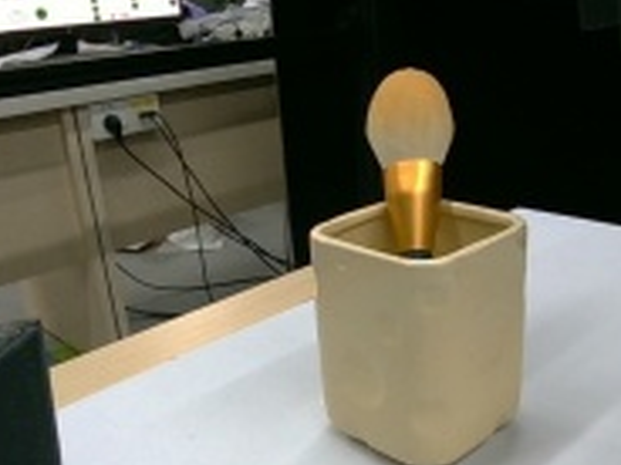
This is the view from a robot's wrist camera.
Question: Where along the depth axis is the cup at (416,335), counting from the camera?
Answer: 0.30 m

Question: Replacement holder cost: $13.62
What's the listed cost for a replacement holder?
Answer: The replacement holder is listed at $13.62.

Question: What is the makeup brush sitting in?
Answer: A beige square holder.

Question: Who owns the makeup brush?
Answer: Can't tell from the photo.

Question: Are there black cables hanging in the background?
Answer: Yes, there are.

